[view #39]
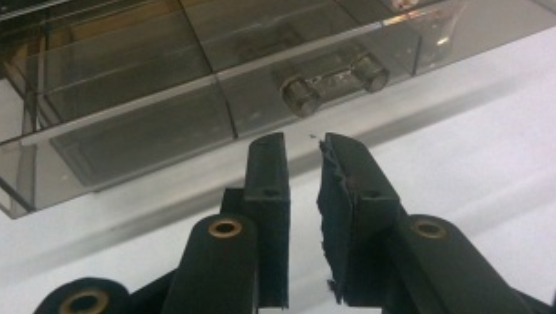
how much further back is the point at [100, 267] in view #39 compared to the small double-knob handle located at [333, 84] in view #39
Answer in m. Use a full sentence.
Depth-wise, the point at [100, 267] in view #39 exceeds the small double-knob handle located at [333, 84] in view #39 by 0.060 meters.
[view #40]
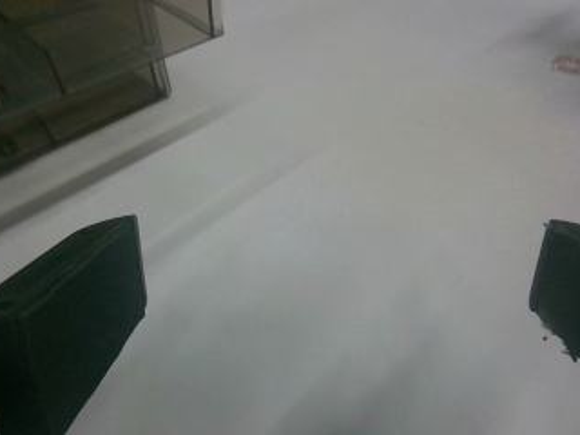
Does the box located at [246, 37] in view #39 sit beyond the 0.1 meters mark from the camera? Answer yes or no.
yes
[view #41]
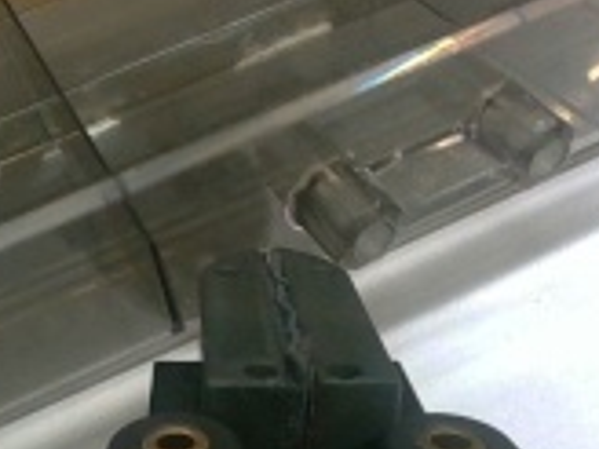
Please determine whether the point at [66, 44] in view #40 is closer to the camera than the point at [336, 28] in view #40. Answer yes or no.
yes
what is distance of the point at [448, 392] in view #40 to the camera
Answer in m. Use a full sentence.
Seen from the camera, the point at [448, 392] in view #40 lies at a depth of 0.152 meters.
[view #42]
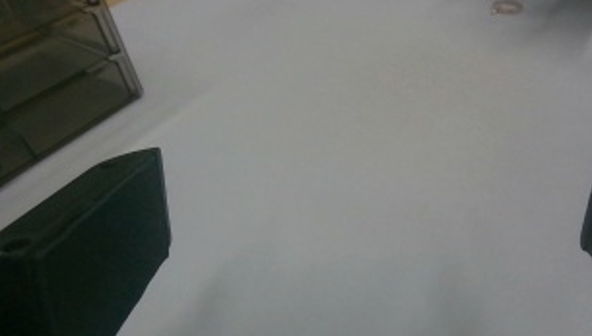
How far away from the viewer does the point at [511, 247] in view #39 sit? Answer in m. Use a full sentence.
Along the camera's viewing axis, the point at [511, 247] in view #39 is 0.175 meters out.
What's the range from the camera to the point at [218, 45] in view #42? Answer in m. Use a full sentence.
Looking through the camera, the point at [218, 45] in view #42 is about 0.364 meters away.
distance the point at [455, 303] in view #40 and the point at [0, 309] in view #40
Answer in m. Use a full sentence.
The estimated distance from the point at [0, 309] in view #40 to the point at [455, 303] in view #40 is 0.169 meters.
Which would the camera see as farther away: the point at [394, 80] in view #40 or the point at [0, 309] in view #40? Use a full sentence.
Checking the point at [394, 80] in view #40 against the point at [0, 309] in view #40, the farther from the camera turns out to be the point at [394, 80] in view #40.
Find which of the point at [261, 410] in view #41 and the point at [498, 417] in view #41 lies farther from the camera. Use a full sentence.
Between the point at [261, 410] in view #41 and the point at [498, 417] in view #41, the object deeper in the scene is the point at [498, 417] in view #41.
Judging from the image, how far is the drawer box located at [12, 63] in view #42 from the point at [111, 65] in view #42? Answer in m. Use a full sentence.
The estimated distance from the point at [111, 65] in view #42 to the drawer box located at [12, 63] in view #42 is 0.058 meters.
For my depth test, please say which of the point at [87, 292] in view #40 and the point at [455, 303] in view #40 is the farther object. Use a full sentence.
Comparing how far the point at [87, 292] in view #40 and the point at [455, 303] in view #40 are from the camera, the farther is the point at [455, 303] in view #40.
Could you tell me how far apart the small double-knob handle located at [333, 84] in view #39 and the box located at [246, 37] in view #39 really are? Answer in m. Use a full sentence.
A string stretched from the small double-knob handle located at [333, 84] in view #39 to the box located at [246, 37] in view #39 would measure 0.083 meters.
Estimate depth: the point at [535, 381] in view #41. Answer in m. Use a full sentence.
The distance between the lens and the point at [535, 381] in view #41 is 0.181 meters.
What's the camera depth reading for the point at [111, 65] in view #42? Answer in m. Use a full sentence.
The distance between the lens and the point at [111, 65] in view #42 is 0.291 meters.
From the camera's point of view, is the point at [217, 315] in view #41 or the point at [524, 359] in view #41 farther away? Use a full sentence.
Of the point at [524, 359] in view #41 and the point at [217, 315] in view #41, the one with the larger depth is the point at [524, 359] in view #41.
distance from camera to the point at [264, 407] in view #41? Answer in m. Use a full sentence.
The camera is separated from the point at [264, 407] in view #41 by 0.077 meters.
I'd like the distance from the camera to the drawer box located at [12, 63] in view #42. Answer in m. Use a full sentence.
Seen from the camera, the drawer box located at [12, 63] in view #42 lies at a depth of 0.246 meters.
